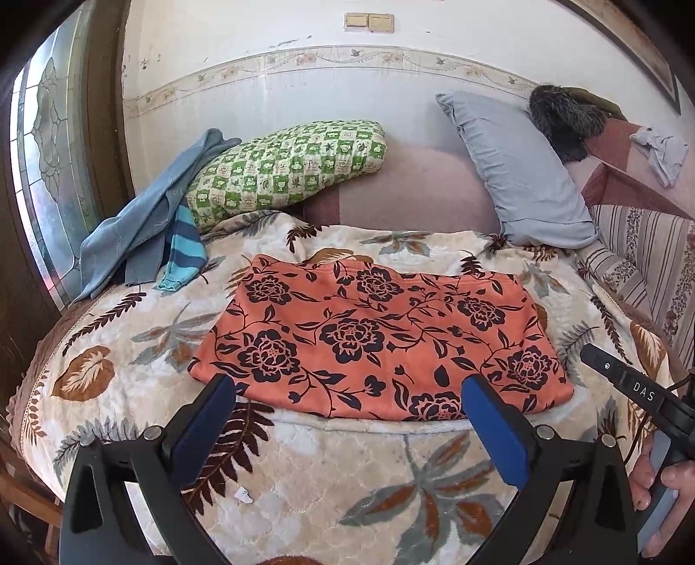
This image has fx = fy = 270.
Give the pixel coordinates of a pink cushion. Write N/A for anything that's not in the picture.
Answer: (413,187)
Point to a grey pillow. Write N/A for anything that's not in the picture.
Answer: (517,174)
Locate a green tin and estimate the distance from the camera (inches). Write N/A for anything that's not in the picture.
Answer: N/A
